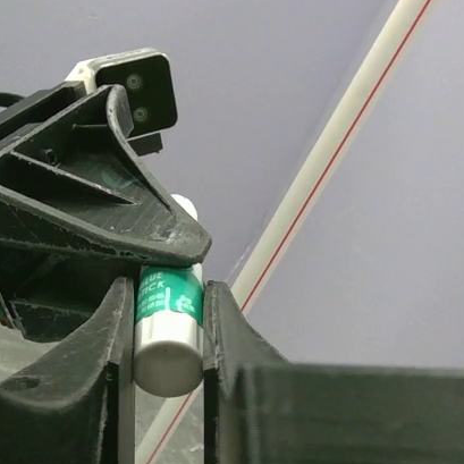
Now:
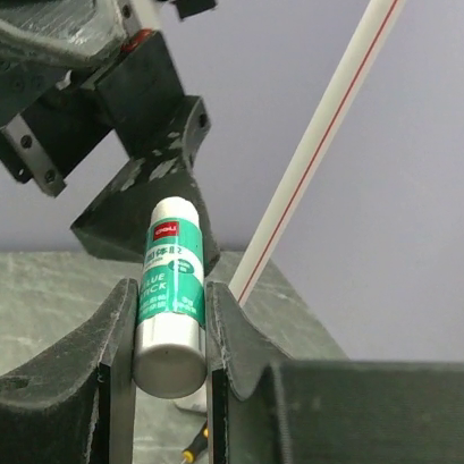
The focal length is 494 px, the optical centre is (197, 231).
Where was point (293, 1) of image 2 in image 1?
[254, 74]
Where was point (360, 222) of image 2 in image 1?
[312, 295]
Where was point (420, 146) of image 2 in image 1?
[373, 222]
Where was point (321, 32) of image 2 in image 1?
[279, 105]
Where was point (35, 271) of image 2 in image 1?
out of view
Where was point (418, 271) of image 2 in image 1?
[371, 348]
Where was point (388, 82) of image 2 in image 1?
[341, 158]
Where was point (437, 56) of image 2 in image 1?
[389, 137]
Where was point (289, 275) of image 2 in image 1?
hidden
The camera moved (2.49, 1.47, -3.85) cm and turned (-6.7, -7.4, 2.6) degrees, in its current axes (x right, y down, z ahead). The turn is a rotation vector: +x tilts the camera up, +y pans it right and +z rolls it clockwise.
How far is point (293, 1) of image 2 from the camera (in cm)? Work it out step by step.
Same point in image 1: (254, 74)
Lens distortion: small
With the camera's turn undone = (254, 74) rotated by (6.7, 7.4, -2.6) degrees = (315, -1)
Disparity in x = 315 - 293 = 22 px
Pixels from centre = 315 - 197 = 118 px
Depth = (focal length * move right - pixels from centre * move ahead) / disparity = (494 * 2.49 - 118 * (-3.85)) / 22 = (1230.06 - (-454.3)) / 22 = 1684.36 / 22 = 76.6 cm
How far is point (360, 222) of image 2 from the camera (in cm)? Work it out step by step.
Same point in image 1: (312, 295)
Lens distortion: small
With the camera's turn undone = (312, 295) rotated by (6.7, 7.4, -2.6) degrees = (382, 231)
Disparity in x = 382 - 360 = 22 px
Pixels from centre = 382 - 197 = 185 px
Depth = (focal length * move right - pixels from centre * move ahead) / disparity = (494 * 2.49 - 185 * (-3.85)) / 22 = (1230.06 - (-712.25)) / 22 = 1942.31 / 22 = 88.3 cm
